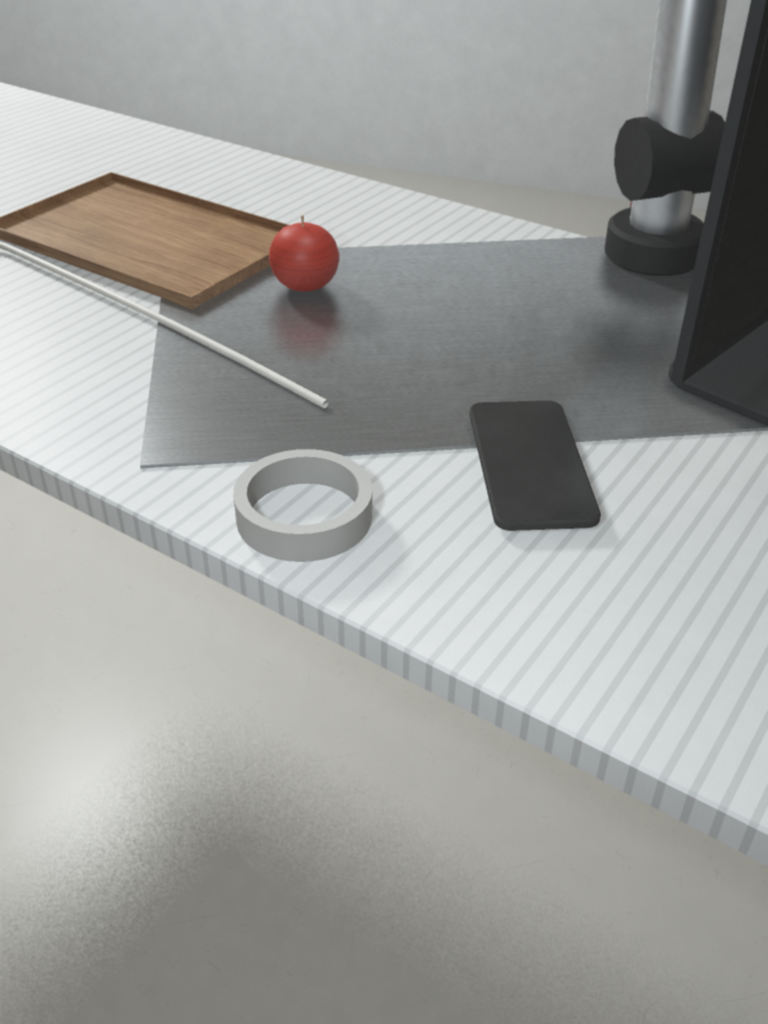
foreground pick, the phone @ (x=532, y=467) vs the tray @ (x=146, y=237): phone
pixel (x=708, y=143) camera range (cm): 93.3
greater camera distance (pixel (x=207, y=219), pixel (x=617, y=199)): pixel (x=617, y=199)
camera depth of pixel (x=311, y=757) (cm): 168.8
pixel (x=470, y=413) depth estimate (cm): 78.9
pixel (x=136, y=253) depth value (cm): 101.9
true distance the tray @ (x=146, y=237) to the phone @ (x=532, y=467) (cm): 53.7
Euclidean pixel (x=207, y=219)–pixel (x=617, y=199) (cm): 280.3
